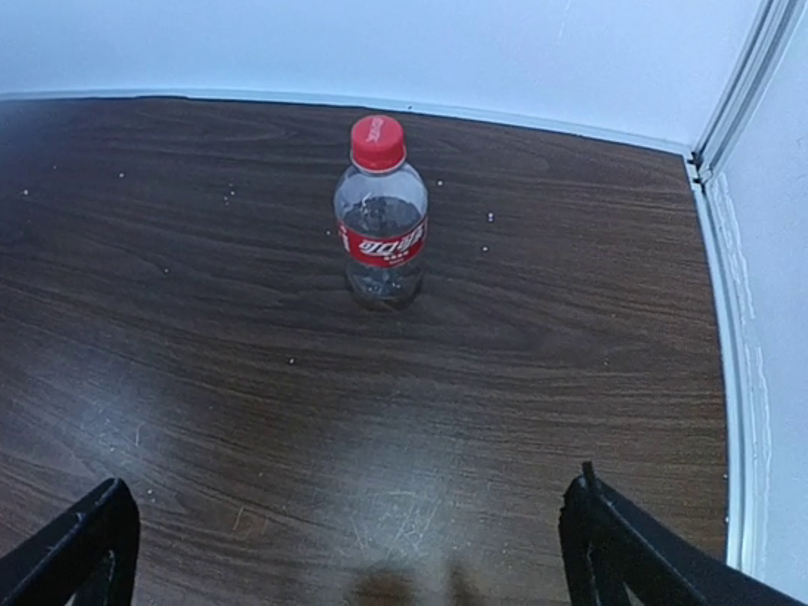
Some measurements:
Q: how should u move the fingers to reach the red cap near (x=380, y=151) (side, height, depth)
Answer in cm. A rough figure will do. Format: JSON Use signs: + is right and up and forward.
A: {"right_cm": 2, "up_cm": 3, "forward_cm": 21}
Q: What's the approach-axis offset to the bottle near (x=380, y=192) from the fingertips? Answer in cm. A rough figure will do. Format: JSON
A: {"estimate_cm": 23}
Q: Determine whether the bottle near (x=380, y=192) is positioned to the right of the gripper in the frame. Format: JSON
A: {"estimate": true}
